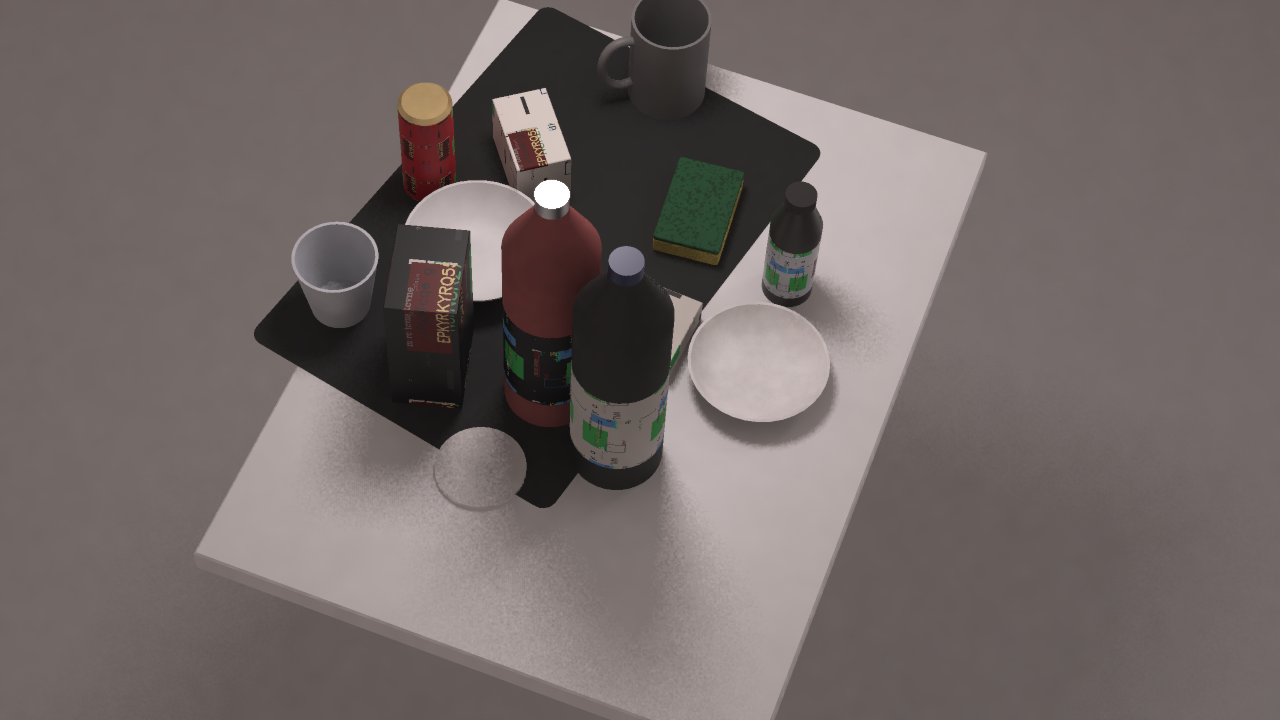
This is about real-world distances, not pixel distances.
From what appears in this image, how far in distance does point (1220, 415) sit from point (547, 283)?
1.381 m

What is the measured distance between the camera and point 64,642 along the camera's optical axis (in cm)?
285.6

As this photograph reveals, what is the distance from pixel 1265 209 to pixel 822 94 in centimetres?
64.4

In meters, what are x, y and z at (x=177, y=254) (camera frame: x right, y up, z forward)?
(-0.628, 0.143, 3.170)

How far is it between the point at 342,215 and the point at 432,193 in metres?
0.928

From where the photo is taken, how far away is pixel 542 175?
7.594 ft

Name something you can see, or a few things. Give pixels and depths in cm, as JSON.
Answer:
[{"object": "can", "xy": [426, 139], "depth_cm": 225.6}, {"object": "cup", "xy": [336, 272], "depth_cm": 228.2}]

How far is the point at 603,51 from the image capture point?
2.353 m

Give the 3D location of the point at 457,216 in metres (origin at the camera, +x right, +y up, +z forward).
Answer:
(-0.182, 0.143, 2.328)

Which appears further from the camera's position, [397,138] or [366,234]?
[397,138]

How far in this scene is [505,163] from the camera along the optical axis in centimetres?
235.6

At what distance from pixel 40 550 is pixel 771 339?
112.3 cm

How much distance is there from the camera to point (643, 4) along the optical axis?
2.363 meters

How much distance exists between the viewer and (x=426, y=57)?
3.371 meters

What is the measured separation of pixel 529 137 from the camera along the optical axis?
2.318 meters

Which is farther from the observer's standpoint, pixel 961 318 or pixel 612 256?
pixel 961 318

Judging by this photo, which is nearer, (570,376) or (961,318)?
(570,376)

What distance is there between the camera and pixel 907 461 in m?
3.039
